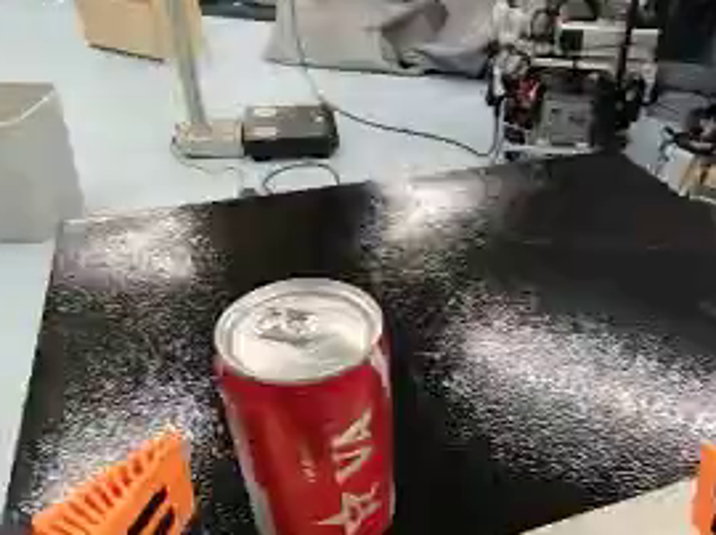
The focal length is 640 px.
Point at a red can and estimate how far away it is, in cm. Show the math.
Position in the image: (303, 345)
Edge pixels: (233, 426), (392, 418)
Span in pixels = sqrt((392 - 233)^2 + (426 - 418)^2) = 159 px
Real span ≈ 5.4 cm
Depth = focal length * real span / span in pixels = 640 * 5.4 / 159 = 21.7 cm
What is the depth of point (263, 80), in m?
3.062
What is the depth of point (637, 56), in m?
2.164
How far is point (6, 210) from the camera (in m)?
1.792
